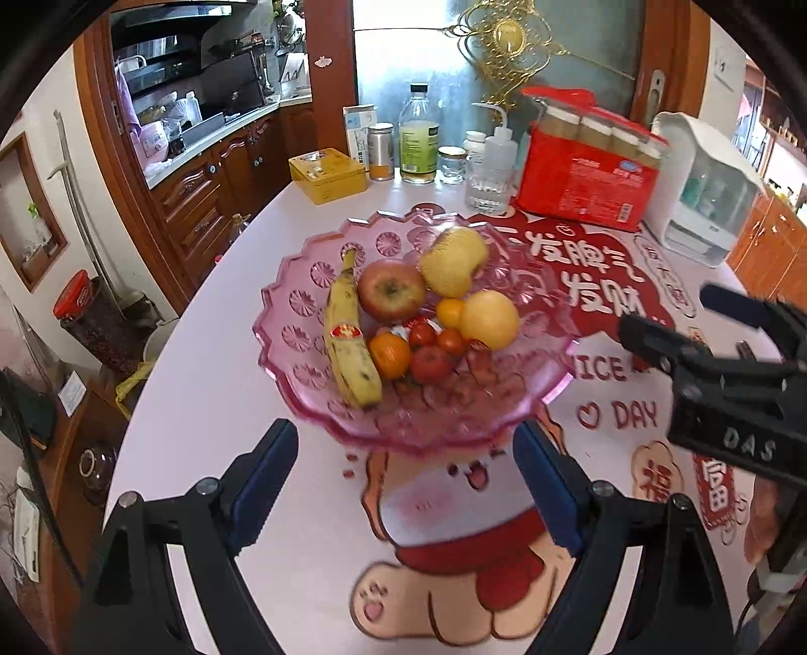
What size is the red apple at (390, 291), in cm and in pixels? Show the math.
Real span ≈ 6.3 cm
Edge pixels: (357, 291), (425, 291)
Span in the image = 425 - 357 = 68 px
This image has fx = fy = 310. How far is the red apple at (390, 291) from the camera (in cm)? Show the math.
Distance from the camera = focal length × real span / span in the image = 310 × 6.3 / 68 = 28.7 cm
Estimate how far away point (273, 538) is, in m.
0.193
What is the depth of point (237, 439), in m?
0.242
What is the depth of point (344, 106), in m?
0.491
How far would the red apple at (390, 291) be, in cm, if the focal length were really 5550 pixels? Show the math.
Distance from the camera = focal length × real span / span in the image = 5550 × 6.3 / 68 = 514.2 cm
